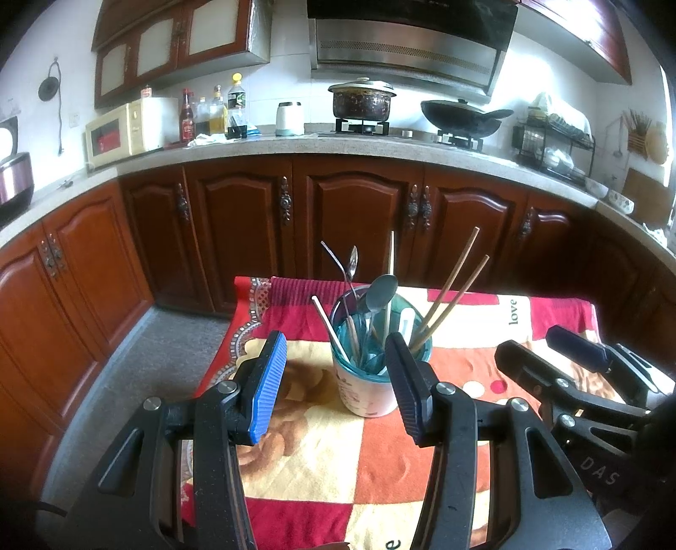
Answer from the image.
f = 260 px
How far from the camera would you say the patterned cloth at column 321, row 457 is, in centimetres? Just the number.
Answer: 26.5
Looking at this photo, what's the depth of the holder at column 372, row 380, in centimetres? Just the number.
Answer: 24.5
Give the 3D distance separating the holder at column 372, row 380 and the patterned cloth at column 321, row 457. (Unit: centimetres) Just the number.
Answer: 13.1
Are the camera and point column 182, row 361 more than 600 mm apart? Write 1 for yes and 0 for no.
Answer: 1
